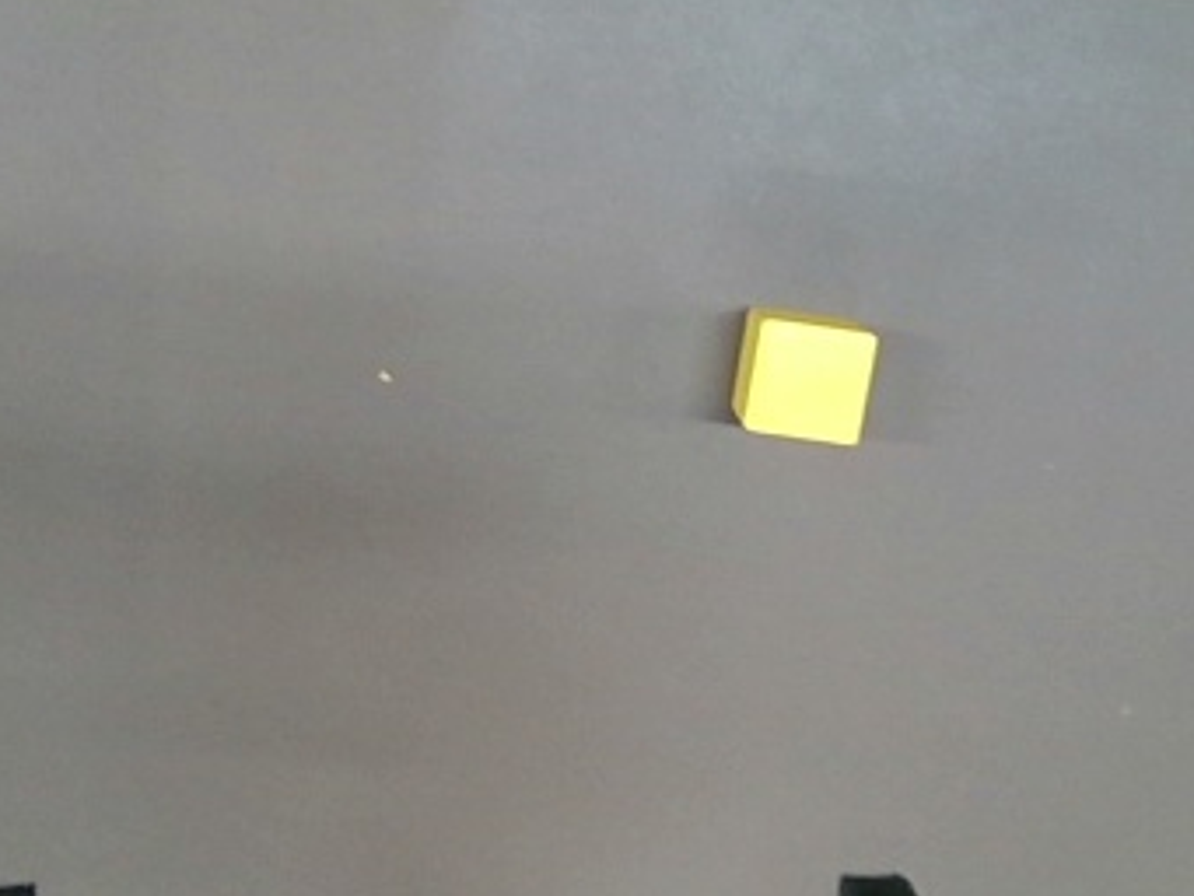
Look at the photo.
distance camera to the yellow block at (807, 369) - 57.6 centimeters.
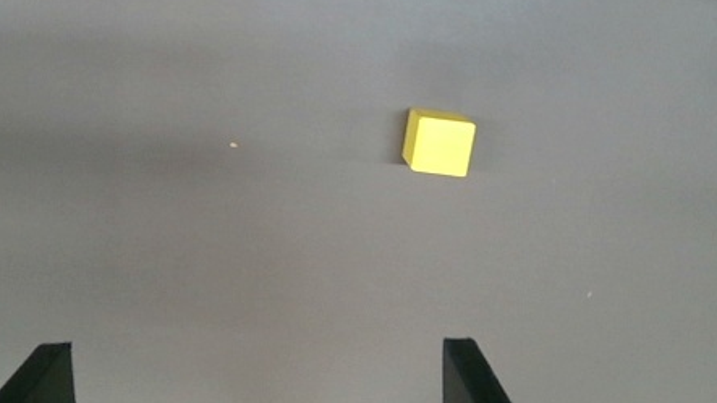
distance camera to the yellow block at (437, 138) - 54.7 centimeters.
